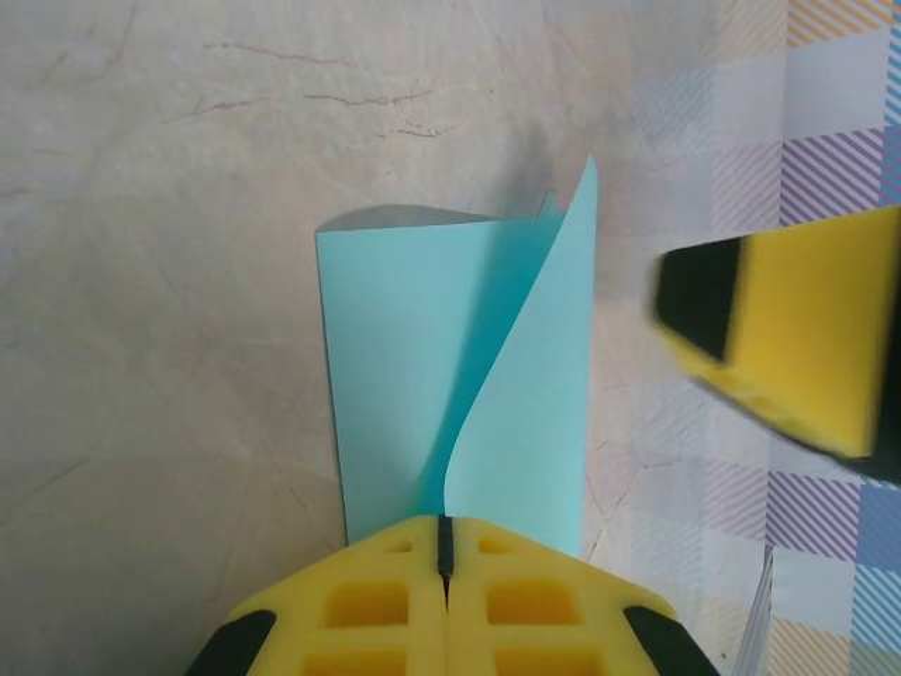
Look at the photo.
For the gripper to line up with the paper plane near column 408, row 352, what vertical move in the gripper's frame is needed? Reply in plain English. For the arm to point straight at the paper plane near column 408, row 352, its up/down shift in the gripper's own frame is 1.2 in up.
